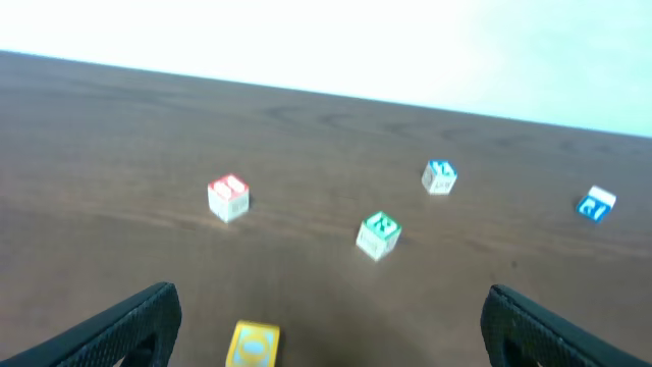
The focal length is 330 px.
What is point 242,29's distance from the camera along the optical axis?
55.4 centimetres

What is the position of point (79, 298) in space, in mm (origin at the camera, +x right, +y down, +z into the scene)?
(-189, 87, 249)

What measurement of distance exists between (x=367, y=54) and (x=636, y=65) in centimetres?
52.1

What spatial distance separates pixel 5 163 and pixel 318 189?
1.083 feet

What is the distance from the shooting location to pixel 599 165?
56.9cm

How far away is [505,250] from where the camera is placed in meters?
0.368

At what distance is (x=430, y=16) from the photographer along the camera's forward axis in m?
0.558

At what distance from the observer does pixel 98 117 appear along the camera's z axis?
1.415ft

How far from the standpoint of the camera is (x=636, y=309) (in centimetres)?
33.3

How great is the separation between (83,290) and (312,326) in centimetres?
18.1

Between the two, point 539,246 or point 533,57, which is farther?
point 533,57

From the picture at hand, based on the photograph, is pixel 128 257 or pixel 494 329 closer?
pixel 494 329

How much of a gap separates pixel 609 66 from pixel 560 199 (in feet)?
1.177

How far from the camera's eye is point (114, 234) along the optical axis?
29.7cm

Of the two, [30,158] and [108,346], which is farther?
[30,158]

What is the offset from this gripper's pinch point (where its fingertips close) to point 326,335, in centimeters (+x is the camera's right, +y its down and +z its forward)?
(-0.1, 8.5, 16.3)

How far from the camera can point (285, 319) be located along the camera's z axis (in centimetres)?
26.3

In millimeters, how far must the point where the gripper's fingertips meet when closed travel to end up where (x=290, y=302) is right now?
194

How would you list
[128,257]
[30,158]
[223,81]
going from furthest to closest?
[223,81], [30,158], [128,257]

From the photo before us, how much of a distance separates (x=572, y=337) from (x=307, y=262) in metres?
0.259

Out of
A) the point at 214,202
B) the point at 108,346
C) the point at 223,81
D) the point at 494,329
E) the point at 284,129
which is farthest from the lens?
the point at 223,81

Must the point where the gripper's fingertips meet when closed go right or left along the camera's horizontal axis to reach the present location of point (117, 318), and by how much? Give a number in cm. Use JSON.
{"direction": "left", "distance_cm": 4.4}

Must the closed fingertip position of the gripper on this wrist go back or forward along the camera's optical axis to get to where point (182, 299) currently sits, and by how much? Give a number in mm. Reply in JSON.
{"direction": "forward", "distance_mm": 166}

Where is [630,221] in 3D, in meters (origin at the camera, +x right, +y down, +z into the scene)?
(0.416, 0.052, 0.452)

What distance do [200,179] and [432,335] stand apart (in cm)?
28.3

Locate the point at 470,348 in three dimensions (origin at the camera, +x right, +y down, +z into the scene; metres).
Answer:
(0.117, 0.135, 0.271)

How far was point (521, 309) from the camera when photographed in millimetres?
77
